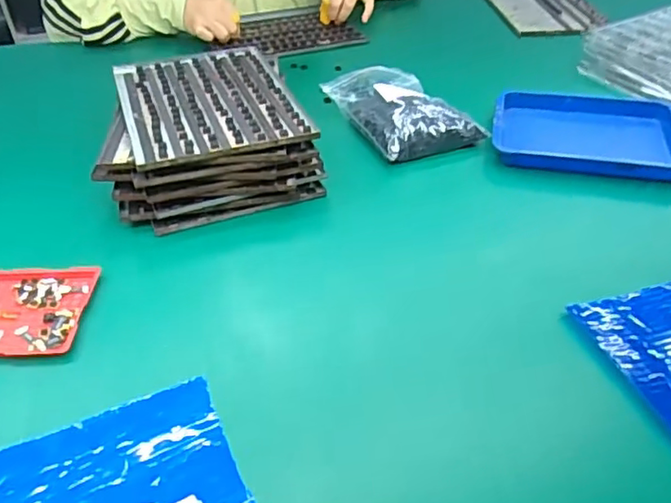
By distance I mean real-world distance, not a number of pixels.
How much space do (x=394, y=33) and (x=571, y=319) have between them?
0.650 m

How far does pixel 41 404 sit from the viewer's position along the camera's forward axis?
0.431 m

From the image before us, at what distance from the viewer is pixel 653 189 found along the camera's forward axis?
0.665m

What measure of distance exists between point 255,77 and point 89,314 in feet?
1.154

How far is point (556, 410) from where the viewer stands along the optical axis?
0.421 m

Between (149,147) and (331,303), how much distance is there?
0.803 ft

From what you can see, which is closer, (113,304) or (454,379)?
(454,379)

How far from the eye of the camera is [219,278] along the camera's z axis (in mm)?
545

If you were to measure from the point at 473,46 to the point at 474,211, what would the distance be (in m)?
0.431

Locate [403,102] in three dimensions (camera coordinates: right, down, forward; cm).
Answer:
(8.1, -17.8, 71.2)

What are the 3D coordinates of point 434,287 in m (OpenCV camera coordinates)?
(0.084, 0.030, 0.507)

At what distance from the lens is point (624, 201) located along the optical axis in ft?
2.189

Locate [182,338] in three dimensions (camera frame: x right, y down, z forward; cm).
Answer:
(-12.3, 7.0, 48.1)

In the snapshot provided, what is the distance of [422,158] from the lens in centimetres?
69.8

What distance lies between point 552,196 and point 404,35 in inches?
17.48

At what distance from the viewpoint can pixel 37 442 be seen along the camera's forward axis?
40.6 centimetres

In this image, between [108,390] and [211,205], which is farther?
[211,205]

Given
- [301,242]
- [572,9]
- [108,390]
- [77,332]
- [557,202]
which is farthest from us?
[572,9]

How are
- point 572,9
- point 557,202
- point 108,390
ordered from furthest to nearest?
1. point 572,9
2. point 557,202
3. point 108,390

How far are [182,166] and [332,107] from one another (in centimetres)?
28.9

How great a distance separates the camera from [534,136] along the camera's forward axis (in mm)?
700

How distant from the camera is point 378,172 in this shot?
0.674 meters

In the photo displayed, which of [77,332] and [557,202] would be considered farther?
[557,202]
